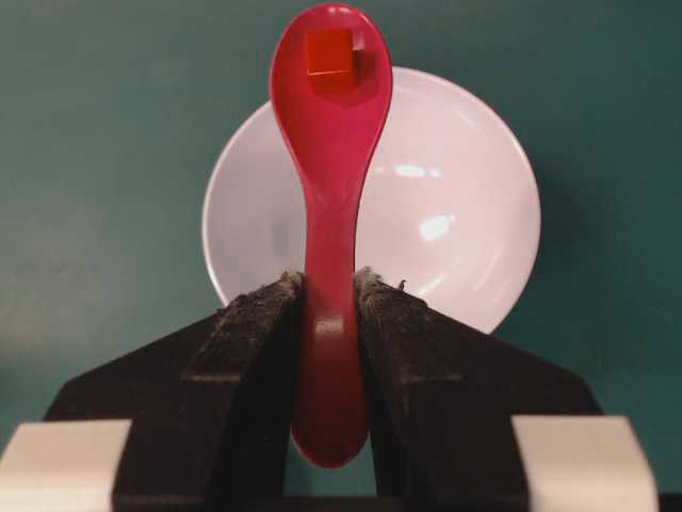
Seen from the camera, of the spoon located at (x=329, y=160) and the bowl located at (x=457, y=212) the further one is the bowl.
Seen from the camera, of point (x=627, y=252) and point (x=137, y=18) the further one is point (x=137, y=18).
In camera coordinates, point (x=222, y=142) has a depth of 41.5cm.
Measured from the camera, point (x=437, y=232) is 37.2cm away.
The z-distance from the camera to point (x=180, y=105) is 42.6cm.
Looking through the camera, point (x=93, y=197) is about 41.2cm away.
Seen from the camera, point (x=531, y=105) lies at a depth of 40.0cm.
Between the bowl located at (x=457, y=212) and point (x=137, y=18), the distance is 24.8cm.
